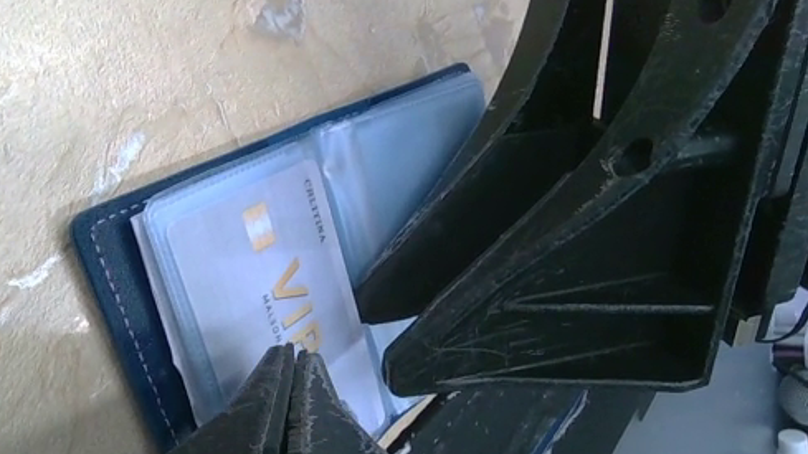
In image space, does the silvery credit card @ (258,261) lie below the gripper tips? no
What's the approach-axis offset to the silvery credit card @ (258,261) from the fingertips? 0.025 m
